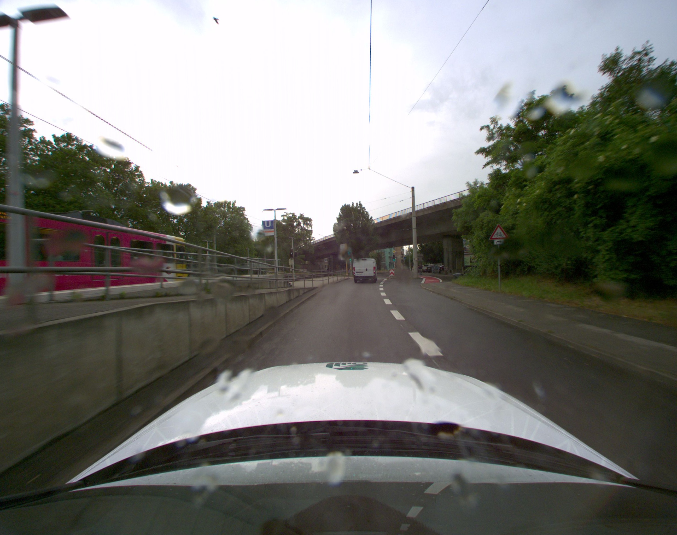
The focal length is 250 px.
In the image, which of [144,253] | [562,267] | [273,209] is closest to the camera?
[144,253]

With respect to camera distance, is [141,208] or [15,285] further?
[141,208]

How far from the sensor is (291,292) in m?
10.7

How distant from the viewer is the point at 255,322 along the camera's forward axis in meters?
6.38

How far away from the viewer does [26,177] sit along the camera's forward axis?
11.5ft

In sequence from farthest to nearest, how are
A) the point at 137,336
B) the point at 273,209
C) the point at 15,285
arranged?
the point at 273,209
the point at 15,285
the point at 137,336

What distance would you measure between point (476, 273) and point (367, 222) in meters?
23.1

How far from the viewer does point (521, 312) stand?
7.24 m

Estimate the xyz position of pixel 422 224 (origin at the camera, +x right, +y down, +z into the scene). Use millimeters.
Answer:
(13388, -6869, 42740)

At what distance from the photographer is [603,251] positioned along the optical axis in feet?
21.6

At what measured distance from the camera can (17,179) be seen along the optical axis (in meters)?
3.44

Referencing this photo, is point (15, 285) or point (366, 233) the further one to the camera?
point (366, 233)

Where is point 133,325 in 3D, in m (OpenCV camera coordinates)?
(-2.33, 0.65, 2.81)

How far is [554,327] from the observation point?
5660mm

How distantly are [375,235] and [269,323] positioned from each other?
41.0m

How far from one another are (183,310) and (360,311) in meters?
5.81

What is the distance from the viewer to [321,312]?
839 centimetres

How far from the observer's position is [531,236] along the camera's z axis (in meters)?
11.2

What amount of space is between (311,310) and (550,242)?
9.64m

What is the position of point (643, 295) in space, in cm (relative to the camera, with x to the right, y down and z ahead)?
(832, 80, 702)

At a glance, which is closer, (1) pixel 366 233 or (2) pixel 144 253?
(2) pixel 144 253

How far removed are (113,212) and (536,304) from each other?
38.4 meters

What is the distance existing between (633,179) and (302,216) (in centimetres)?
6633
